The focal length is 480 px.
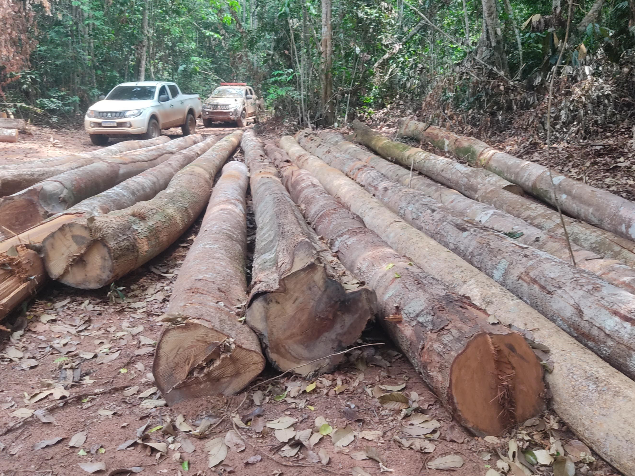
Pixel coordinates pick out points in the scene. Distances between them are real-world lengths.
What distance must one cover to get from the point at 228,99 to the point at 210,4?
10647 mm

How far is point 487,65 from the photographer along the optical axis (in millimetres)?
9369

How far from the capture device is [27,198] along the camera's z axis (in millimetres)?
5341

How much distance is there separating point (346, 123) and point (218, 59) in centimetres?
2369

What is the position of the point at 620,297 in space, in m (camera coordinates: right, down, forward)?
(1.84, 0.36, 2.88)

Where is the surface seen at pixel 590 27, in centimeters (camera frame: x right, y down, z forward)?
(438, -338, 744)

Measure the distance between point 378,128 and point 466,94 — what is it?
3.22m

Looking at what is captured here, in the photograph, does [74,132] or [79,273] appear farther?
[74,132]

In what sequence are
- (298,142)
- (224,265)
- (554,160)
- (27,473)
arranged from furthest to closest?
(298,142)
(554,160)
(224,265)
(27,473)

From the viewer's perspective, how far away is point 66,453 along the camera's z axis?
264 centimetres

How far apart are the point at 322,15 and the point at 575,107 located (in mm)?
8431

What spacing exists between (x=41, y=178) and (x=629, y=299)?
7.52 m

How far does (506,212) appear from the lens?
17.6 feet

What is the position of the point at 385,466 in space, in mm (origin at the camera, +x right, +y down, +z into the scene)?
(356, 1182, 2515)

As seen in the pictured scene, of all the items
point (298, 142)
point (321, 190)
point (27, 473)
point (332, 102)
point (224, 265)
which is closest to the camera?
point (27, 473)

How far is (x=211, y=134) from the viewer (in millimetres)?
16501

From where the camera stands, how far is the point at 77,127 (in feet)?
55.8

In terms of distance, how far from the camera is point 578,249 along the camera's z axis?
3.97m

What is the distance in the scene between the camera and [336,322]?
122 inches

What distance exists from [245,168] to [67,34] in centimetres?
1360

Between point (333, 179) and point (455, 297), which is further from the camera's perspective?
point (333, 179)

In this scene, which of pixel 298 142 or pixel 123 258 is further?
pixel 298 142

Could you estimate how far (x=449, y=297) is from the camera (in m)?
2.95
